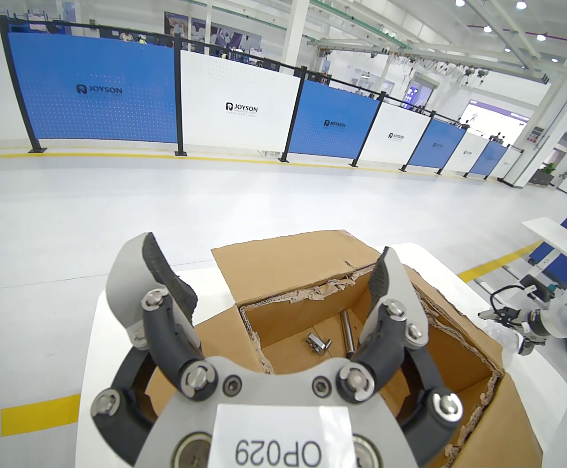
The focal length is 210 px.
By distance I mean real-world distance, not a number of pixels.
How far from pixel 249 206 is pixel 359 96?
2.590m

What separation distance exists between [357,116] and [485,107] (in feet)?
17.768

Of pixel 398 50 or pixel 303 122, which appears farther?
pixel 398 50

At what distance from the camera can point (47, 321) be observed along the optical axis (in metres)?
0.845

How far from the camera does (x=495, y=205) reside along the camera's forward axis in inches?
163.66

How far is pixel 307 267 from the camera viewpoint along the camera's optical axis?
1.097 feet

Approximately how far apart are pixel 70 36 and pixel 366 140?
389.3 cm

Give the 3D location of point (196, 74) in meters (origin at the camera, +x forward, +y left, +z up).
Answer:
(2.136, 0.822, 1.737)

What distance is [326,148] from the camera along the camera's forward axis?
3.409 meters

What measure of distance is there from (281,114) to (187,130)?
4.050 ft

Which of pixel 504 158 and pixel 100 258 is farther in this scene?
pixel 504 158

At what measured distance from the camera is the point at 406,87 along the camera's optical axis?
591.1 centimetres

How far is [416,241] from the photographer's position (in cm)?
221.0

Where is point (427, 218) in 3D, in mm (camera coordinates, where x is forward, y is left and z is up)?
(2754, -2029, 289)

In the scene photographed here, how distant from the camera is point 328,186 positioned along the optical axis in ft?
9.166

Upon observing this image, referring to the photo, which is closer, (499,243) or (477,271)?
(477,271)

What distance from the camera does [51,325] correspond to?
841 millimetres
